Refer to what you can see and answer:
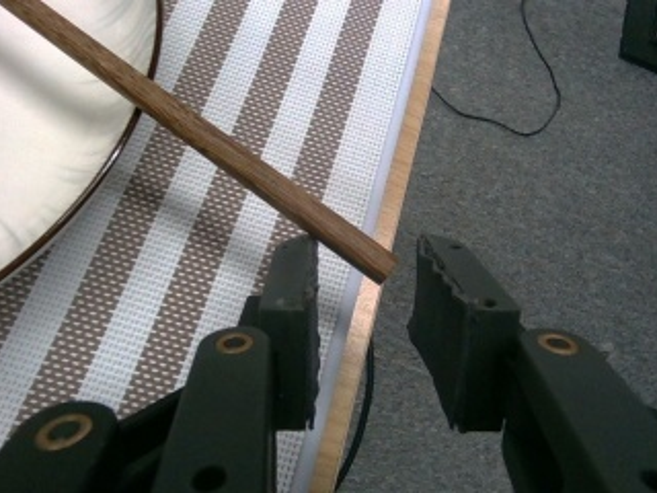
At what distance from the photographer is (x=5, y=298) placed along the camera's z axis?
0.118m

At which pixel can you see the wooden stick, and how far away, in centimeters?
[191,132], 8.8 centimeters

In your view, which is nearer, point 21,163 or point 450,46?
point 21,163

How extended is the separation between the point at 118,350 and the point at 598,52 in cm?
127.4

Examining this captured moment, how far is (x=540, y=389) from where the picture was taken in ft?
0.202

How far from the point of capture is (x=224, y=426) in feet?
0.175

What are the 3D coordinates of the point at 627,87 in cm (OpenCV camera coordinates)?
(70.4, -37.5, 104.3)

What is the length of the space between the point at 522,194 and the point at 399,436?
537 mm

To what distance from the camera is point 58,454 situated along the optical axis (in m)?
0.051

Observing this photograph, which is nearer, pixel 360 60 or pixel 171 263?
pixel 171 263

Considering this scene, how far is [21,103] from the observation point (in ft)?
0.409

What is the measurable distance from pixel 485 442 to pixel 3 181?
82.3 centimetres

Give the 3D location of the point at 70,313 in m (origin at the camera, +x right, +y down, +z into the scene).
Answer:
(-0.069, 0.018, 0.120)

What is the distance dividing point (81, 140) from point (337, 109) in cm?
7.9

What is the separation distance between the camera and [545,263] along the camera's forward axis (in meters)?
0.880

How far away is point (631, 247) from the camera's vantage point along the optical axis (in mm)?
924

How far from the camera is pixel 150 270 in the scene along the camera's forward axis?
0.126 m

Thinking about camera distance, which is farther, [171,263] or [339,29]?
[339,29]
